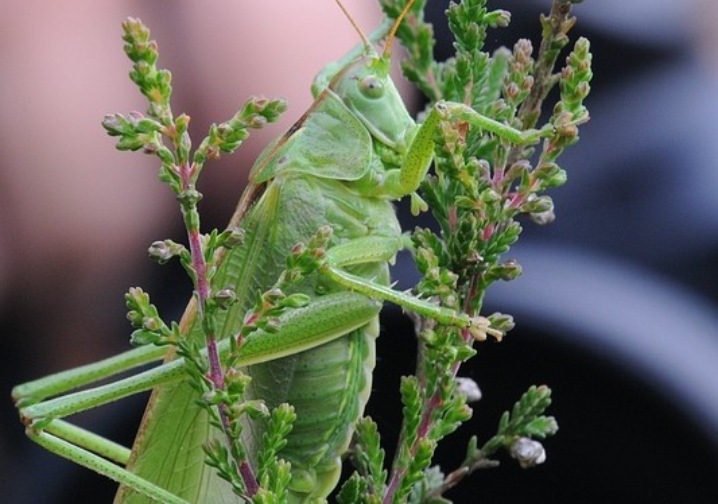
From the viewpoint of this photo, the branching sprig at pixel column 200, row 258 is 0.098 meters away.
